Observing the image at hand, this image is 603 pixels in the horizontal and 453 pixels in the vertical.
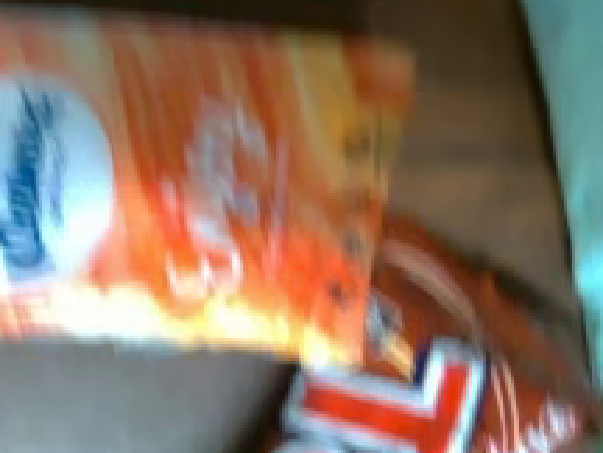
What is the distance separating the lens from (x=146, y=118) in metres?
0.141

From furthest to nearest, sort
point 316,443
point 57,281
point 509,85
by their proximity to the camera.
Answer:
point 509,85 → point 316,443 → point 57,281

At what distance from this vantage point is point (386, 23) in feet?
0.603

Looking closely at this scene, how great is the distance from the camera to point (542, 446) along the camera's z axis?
0.563ft

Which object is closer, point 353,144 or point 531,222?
point 353,144

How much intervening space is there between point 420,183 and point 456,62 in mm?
23

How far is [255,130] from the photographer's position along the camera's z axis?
0.472 feet

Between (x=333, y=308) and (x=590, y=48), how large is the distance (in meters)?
0.064

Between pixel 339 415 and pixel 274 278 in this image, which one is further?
pixel 339 415

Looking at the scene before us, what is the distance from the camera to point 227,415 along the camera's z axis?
18.6cm

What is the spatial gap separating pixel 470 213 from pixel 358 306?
0.048 metres

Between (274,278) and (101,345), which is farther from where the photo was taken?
(101,345)

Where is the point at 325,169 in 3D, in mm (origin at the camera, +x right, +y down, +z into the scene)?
(3, -9, 146)

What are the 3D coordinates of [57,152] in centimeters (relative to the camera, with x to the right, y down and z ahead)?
(-3.8, -1.2, 13.8)

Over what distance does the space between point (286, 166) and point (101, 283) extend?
34 millimetres

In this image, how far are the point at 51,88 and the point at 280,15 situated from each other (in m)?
0.056

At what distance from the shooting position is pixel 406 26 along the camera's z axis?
0.605 ft

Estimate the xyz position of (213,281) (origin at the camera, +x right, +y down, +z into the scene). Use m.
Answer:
(-0.014, 0.008, 0.142)

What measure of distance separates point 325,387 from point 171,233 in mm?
45

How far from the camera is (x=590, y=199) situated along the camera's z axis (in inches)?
6.80

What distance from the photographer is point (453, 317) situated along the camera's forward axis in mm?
172

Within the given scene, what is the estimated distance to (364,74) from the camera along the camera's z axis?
14.8cm

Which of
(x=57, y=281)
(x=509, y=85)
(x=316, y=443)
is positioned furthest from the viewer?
(x=509, y=85)
